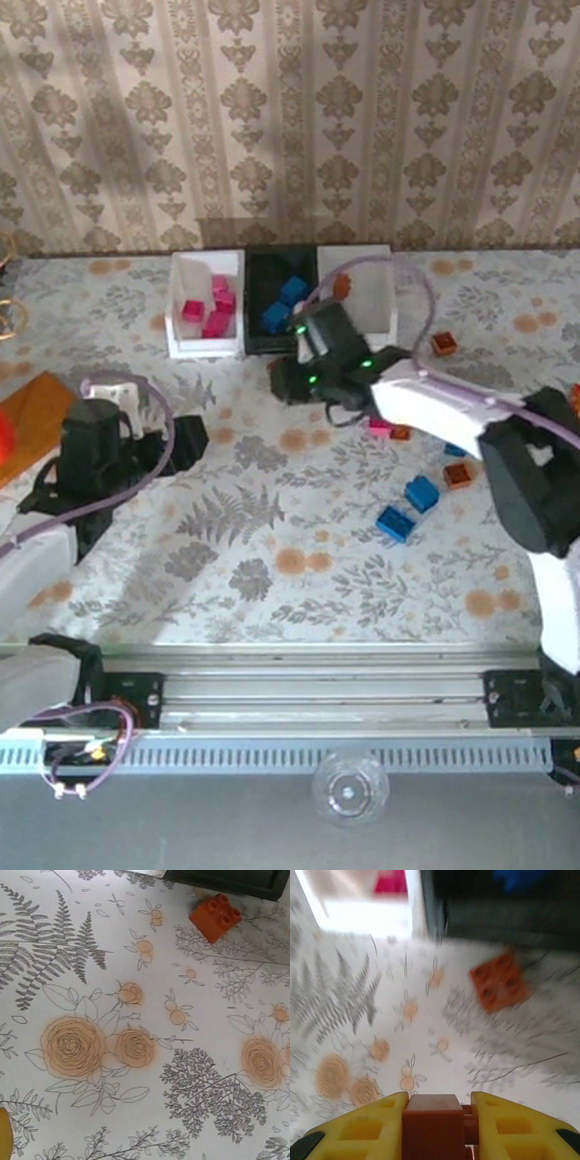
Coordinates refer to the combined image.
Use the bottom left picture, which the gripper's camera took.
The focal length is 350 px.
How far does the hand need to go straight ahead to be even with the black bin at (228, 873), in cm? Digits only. 24.7
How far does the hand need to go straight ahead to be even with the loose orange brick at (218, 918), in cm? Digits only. 22.4
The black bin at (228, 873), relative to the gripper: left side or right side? right
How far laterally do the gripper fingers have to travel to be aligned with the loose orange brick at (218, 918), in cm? right 5.4
